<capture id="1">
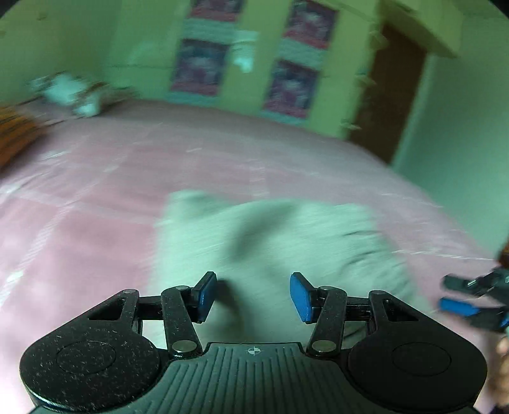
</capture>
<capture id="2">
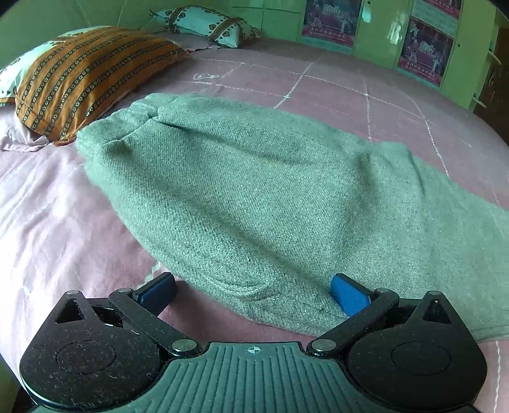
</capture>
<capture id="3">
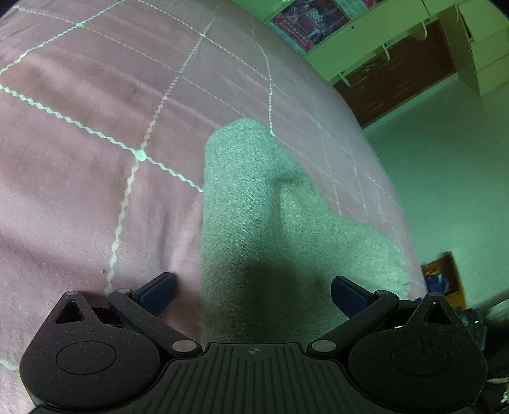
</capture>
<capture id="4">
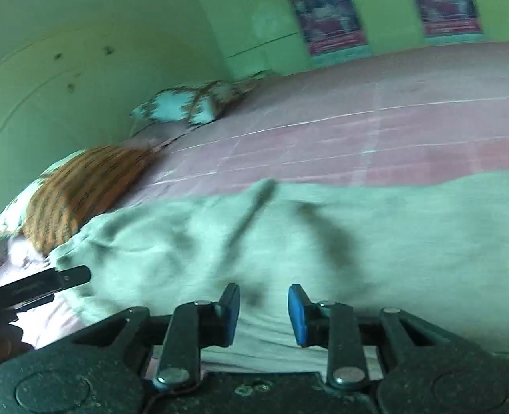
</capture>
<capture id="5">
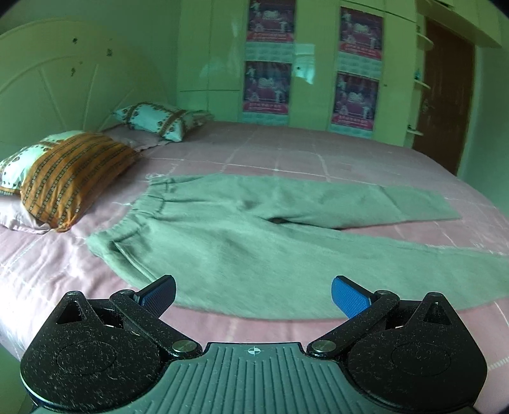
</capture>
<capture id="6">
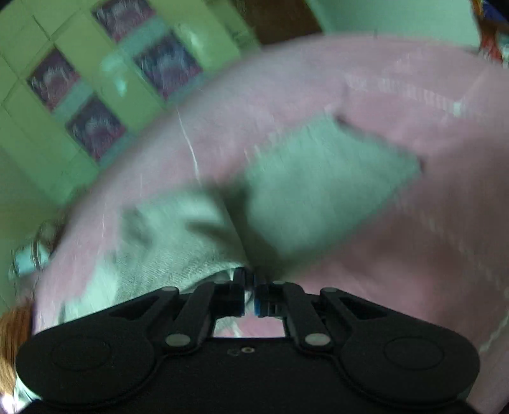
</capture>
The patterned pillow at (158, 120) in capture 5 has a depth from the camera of 0.91 meters.
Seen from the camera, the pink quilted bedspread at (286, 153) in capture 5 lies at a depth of 0.84 meters.
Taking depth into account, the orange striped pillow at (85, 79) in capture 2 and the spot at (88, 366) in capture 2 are 0.38 meters apart.
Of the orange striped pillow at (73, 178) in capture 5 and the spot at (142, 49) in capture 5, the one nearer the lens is the orange striped pillow at (73, 178) in capture 5.
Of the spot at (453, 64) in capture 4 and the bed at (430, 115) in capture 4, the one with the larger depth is the spot at (453, 64) in capture 4.
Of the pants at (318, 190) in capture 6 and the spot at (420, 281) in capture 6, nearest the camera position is the spot at (420, 281) in capture 6.
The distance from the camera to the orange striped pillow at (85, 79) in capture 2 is 0.24 meters.
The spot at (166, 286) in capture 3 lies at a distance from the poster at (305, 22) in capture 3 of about 1.89 meters.
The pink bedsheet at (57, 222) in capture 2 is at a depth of 0.15 meters.
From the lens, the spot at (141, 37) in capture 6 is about 1.26 meters away.
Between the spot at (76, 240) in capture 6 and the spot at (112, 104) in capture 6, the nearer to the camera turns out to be the spot at (76, 240) in capture 6.
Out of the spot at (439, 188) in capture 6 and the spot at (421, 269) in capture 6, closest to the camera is the spot at (421, 269) in capture 6.
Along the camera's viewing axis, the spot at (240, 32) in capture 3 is 0.46 meters out.
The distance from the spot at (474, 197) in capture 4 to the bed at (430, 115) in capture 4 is 0.27 meters.
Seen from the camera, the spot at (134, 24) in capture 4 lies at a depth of 1.29 meters.
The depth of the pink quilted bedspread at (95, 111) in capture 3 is 0.13 meters.
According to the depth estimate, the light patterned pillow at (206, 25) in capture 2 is 0.61 meters from the camera.
